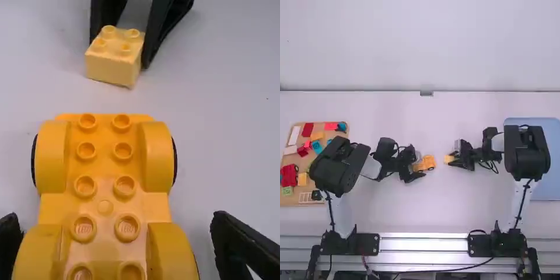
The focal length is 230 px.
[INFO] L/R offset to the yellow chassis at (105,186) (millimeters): left 4
